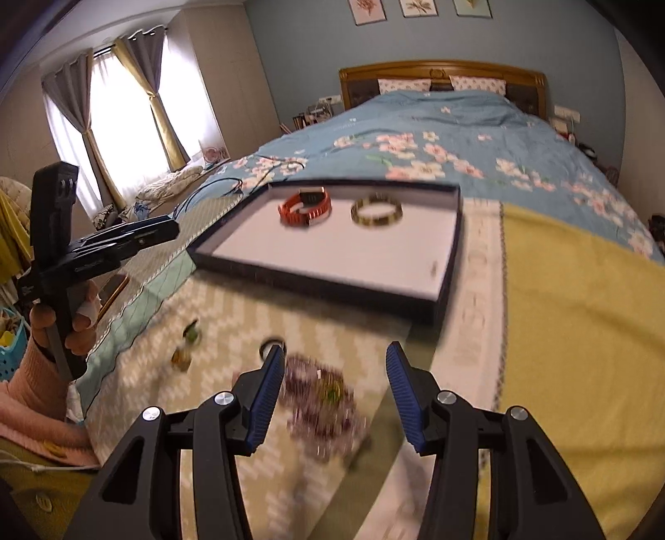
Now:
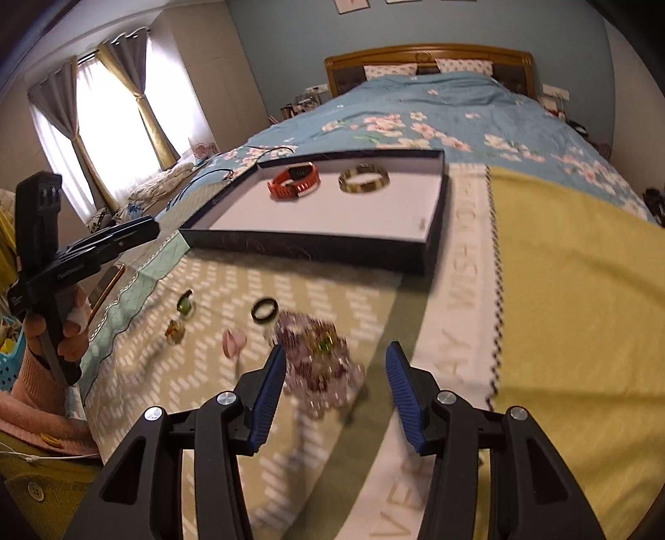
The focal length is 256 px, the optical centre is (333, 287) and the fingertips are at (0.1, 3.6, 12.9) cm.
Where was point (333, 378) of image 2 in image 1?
[340, 426]
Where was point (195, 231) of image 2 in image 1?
[202, 254]
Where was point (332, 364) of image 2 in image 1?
[339, 413]
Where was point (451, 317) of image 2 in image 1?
[456, 373]
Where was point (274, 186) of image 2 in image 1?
[285, 211]
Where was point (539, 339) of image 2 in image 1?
[536, 396]
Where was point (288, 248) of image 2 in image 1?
[297, 284]
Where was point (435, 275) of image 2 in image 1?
[443, 326]
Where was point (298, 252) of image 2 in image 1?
[307, 288]
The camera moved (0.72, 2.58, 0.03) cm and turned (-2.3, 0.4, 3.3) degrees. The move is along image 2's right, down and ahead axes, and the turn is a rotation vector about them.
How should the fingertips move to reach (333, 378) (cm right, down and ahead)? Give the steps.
Same point in image 1: (340, 426)
Lens distortion: too large to triangulate
Estimated depth ≈ 14.1 cm
Right of the camera ≈ 0.0 cm
Down from the camera ≈ 5.2 cm
Offset = (right, down, depth) - fingertips = (0.0, 5.2, 14.1) - (0.1, 3.6, 12.9) = (-0.1, 1.6, 1.2) cm
Would the fingertips close on that exact spot? no
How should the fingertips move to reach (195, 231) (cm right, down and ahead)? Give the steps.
Same point in image 1: (202, 254)
Lens distortion: too large to triangulate
Estimated depth ≈ 26.4 cm
Right of the camera ≈ -16.2 cm
Down from the camera ≈ -6.5 cm
Offset = (right, down, depth) - fingertips = (-16.2, -6.5, 26.4) - (0.1, 3.6, 12.9) = (-16.3, -10.1, 13.5) cm
Would the fingertips close on that exact spot? no
